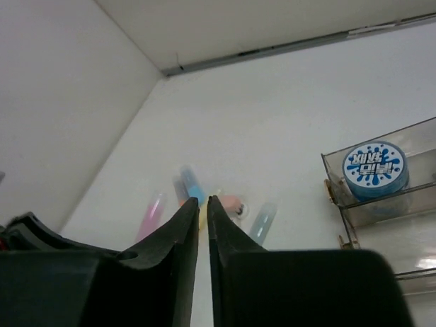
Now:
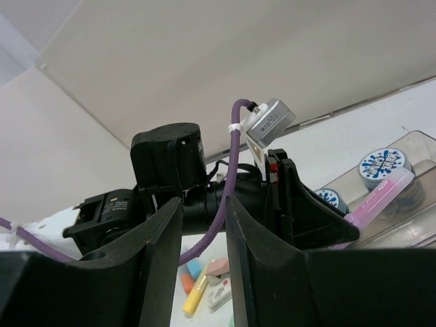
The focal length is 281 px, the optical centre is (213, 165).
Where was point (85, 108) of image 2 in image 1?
out of view
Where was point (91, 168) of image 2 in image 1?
[79, 53]
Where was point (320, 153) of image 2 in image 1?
[371, 80]
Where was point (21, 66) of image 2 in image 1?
out of view
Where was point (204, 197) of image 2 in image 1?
moved
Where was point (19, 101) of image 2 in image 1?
out of view
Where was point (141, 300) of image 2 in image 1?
on the gripper
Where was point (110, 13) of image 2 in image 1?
out of view
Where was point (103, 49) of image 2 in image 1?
out of view
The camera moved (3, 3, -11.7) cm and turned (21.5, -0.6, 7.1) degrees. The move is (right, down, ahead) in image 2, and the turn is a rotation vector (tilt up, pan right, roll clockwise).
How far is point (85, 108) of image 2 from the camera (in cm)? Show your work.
Match in image 1: out of view, so can't triangulate
Depth by eye: about 97.5 cm
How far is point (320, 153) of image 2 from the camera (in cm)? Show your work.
Match in image 1: (371, 80)
Lens distortion: small
With the camera's turn undone = (371, 80) rotated by (-21.5, 0.6, -7.1) degrees = (362, 169)
Disparity in x = 362 - 320 = 42 px
Pixels from centre = 362 - 213 = 149 px
Depth = (focal length * move right - pixels from centre * move ahead) / disparity = (281 * 3 - 149 * (-11.7)) / 42 = (843 - (-1743.3)) / 42 = 2586.3 / 42 = 61.6 cm
